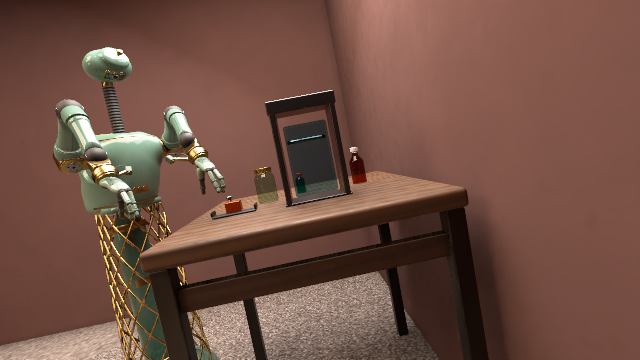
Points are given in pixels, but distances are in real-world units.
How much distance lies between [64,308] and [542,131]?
10.886ft

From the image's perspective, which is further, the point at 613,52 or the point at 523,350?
the point at 523,350

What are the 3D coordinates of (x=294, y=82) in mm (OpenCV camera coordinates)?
(-198, -758, 2639)

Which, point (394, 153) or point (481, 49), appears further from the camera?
point (394, 153)

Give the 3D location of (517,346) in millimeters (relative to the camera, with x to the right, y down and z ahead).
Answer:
(489, 412, 841)

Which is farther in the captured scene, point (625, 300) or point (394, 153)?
point (394, 153)

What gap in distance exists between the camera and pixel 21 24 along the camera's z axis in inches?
97.46

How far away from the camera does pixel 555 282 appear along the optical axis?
65.8cm

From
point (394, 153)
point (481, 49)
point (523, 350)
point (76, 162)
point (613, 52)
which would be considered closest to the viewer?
point (613, 52)

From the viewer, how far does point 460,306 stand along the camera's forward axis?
2.834 feet

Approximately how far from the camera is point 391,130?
1538 millimetres

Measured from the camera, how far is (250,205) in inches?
51.09

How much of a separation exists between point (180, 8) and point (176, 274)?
2.386 metres

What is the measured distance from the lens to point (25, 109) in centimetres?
251.9

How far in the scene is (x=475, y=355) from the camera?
34.19 inches

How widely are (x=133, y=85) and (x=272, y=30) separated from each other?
1129mm

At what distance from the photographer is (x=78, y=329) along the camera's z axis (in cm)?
264.9

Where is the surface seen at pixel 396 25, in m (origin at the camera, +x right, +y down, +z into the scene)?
(0.275, -0.556, 1.221)

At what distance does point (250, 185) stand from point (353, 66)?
47.83 inches

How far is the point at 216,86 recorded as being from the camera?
2.601 metres

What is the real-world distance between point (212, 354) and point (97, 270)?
1699 mm

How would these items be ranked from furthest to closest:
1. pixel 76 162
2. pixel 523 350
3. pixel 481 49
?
pixel 76 162 → pixel 523 350 → pixel 481 49

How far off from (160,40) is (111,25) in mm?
364
